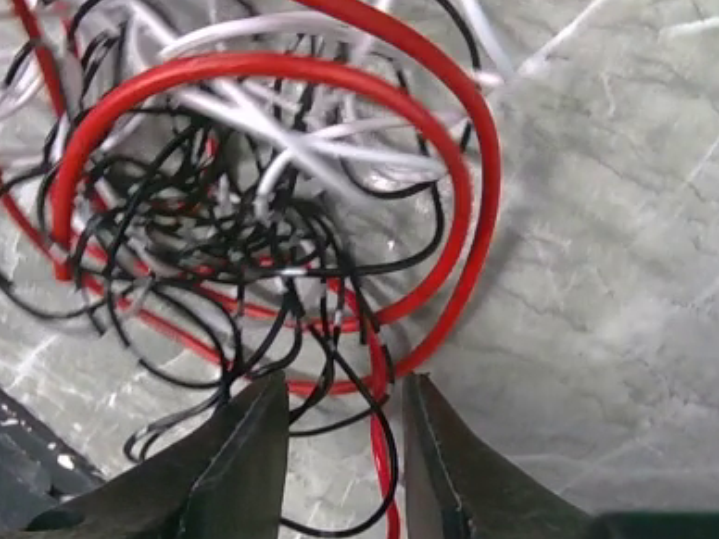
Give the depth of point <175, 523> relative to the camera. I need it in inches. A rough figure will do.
3

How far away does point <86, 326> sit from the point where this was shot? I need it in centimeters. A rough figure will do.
20

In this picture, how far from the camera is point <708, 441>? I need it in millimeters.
138

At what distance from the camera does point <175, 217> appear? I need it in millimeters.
164

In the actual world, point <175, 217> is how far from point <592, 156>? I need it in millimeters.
90

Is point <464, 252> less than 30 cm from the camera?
Yep

